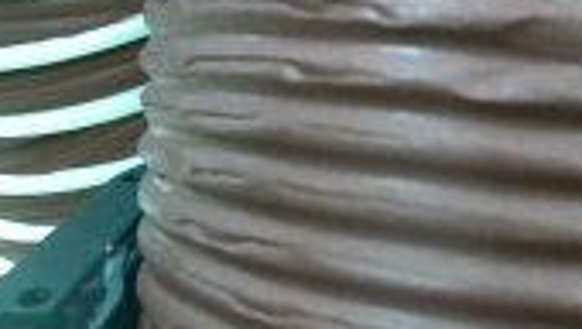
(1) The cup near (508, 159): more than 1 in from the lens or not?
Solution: Yes.
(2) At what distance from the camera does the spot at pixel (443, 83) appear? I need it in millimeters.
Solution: About 52 mm.
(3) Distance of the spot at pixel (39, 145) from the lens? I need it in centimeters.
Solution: About 14.6 cm.
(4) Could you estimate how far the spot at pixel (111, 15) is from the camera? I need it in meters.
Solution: About 0.132 m.
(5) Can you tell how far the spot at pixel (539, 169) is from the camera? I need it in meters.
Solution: About 0.050 m.
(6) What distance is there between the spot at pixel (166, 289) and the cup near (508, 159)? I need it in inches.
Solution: About 1.3 in.
